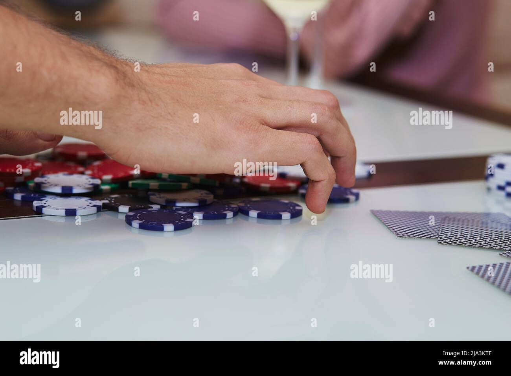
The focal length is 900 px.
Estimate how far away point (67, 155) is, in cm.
59.9
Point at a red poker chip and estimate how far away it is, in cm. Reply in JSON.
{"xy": [113, 171], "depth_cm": 55.5}
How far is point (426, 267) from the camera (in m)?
0.445
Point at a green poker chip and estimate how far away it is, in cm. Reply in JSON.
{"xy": [158, 185], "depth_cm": 53.2}
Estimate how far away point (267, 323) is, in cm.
38.5
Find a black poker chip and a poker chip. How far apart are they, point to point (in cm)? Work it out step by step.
Black poker chip: pixel (127, 203), depth ≈ 50.7 cm
Poker chip: pixel (159, 219), depth ≈ 48.3 cm
Offset in the image plane ≈ 2.3 cm
Depth offset = 50.7 − 48.3 = 2.4 cm
Total distance = √(offset in the image plane² + depth offset²) = √(2.3² + 2.4²) = 3.3 cm
